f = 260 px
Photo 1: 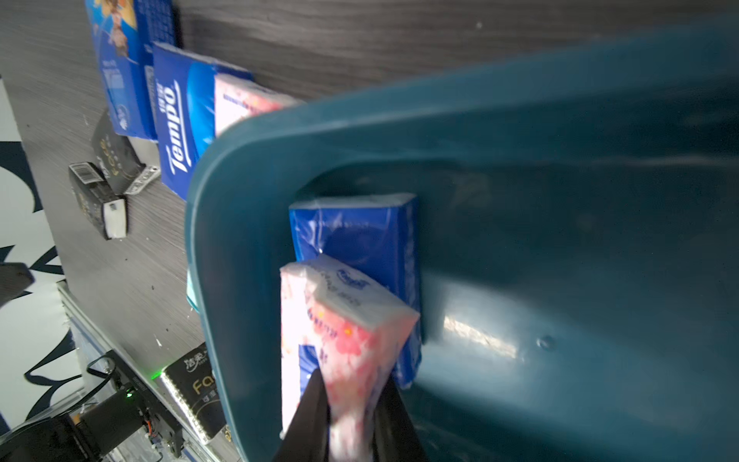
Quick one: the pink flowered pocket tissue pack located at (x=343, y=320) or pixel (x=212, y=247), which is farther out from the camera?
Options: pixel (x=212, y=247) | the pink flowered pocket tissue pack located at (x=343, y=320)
pixel (x=212, y=247)
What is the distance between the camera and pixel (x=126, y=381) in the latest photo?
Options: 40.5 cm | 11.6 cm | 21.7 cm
40.5 cm
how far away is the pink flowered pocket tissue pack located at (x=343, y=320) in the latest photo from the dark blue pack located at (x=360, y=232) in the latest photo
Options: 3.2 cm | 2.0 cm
3.2 cm
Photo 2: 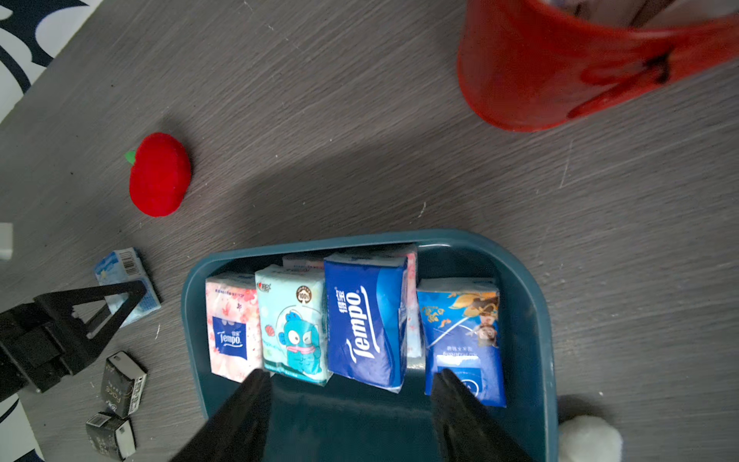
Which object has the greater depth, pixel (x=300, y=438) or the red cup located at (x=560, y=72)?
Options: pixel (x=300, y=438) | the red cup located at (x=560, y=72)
pixel (x=300, y=438)
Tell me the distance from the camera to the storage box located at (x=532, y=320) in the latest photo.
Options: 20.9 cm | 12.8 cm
12.8 cm
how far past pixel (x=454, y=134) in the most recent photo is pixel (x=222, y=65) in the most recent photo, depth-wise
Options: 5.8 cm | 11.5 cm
5.8 cm
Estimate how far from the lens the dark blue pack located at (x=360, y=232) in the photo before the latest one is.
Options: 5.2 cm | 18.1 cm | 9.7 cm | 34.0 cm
9.7 cm
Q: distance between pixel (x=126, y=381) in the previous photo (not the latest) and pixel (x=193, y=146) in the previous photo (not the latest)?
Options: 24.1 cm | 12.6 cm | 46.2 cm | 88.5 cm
46.2 cm
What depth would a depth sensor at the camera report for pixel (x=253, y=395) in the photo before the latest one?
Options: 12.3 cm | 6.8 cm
12.3 cm
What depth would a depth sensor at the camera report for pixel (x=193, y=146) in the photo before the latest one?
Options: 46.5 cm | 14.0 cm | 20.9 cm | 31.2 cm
14.0 cm
